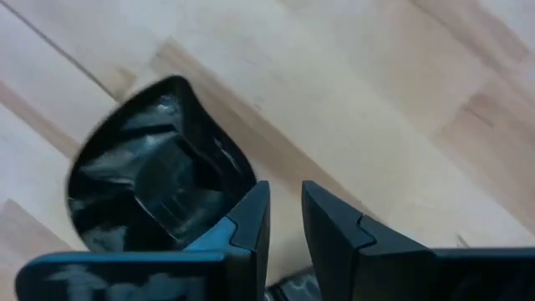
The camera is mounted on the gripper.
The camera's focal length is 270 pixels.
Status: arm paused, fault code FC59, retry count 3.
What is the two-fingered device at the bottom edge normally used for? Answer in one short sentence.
It is used to grasp and move objects.
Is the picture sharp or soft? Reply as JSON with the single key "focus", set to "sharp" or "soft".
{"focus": "soft"}
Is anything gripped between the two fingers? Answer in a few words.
No, nothing is gripped.
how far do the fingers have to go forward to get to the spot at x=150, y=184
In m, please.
0.015 metres
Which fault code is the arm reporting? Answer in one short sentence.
The arm is reporting fault code FC59.
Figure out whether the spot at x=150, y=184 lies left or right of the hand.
left
